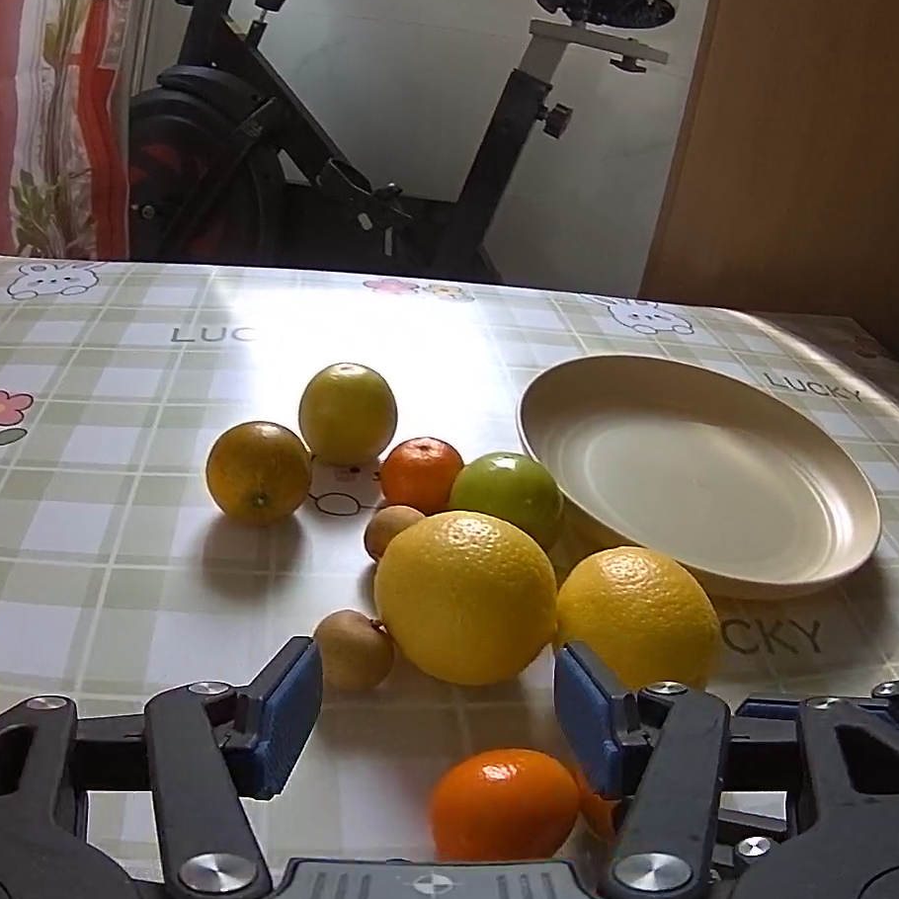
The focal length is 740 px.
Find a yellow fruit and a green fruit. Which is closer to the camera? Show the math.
Yellow fruit: pixel (462, 587), depth ≈ 21.9 cm
Green fruit: pixel (501, 484), depth ≈ 27.9 cm
Comparison: 21.9 < 27.9
Closer: yellow fruit
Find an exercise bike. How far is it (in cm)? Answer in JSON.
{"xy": [210, 131], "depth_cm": 111.5}
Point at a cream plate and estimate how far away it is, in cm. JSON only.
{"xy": [683, 461], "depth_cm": 37.5}
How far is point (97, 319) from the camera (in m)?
0.43
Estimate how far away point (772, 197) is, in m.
0.64
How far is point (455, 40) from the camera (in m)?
1.19
